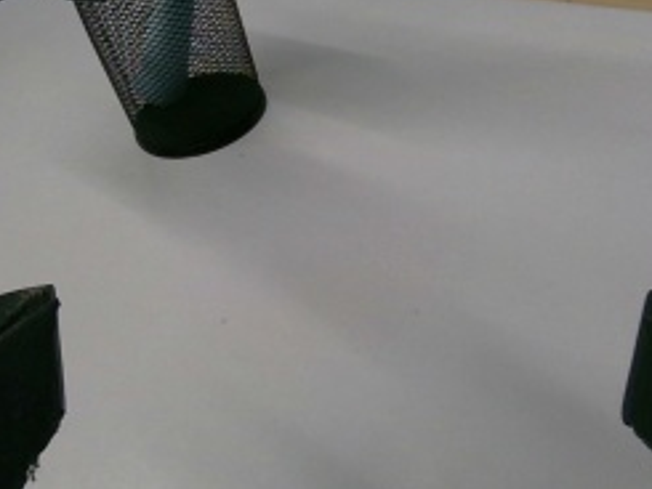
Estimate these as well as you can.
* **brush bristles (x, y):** Brush bristles not visible
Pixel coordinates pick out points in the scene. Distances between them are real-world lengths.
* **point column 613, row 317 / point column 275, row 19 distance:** 32.4 centimetres
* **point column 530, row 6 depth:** 37.1 centimetres
